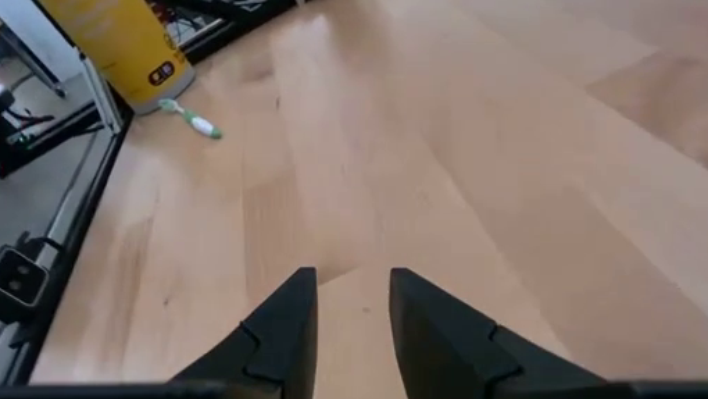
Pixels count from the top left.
the surface at [78, 285] depth value:
368 mm
range the surface at [307, 4] to the surface at [35, 93]:
5575 mm
the surface at [35, 93] depth beyond the surface at [225, 53]:
4169 mm
the surface at [307, 4] observed depth:
647 mm
the surface at [115, 296] depth from viewpoint:
333 mm
nearer item, the surface at [97, 163] vs the surface at [440, 376]:
the surface at [440, 376]
